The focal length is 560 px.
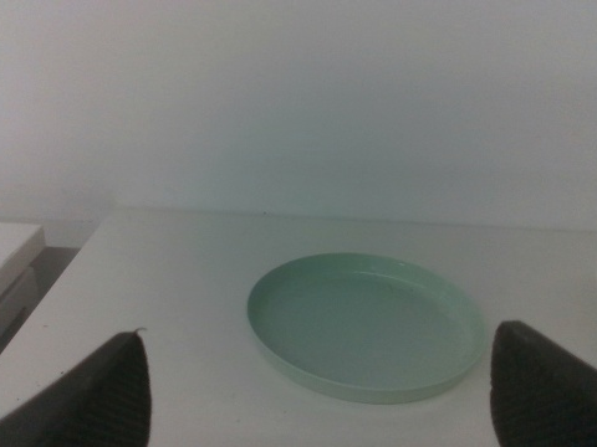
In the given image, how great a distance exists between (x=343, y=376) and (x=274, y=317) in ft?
0.290

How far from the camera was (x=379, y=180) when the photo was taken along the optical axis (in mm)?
639

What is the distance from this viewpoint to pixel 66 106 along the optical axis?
0.607 meters

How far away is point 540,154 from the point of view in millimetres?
625

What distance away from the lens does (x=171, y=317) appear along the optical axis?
0.465m

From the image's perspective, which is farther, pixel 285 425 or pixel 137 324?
pixel 137 324

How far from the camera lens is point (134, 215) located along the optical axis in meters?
0.642

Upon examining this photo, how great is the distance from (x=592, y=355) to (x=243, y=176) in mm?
386

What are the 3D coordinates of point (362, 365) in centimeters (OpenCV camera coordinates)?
(4.8, 10.6, 41.9)

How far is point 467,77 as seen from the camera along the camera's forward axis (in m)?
0.588

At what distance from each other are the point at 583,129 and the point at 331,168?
0.276 meters

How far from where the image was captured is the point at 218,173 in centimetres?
63.8

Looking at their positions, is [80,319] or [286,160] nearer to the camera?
[80,319]

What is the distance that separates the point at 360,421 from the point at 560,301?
0.258 m

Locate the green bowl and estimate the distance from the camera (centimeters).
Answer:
[367,324], 46.7 centimeters

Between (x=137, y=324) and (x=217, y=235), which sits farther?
(x=217, y=235)

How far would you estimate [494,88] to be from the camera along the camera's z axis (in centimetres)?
59.3

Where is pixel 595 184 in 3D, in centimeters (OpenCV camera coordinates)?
(33.6, -4.4, 64.1)
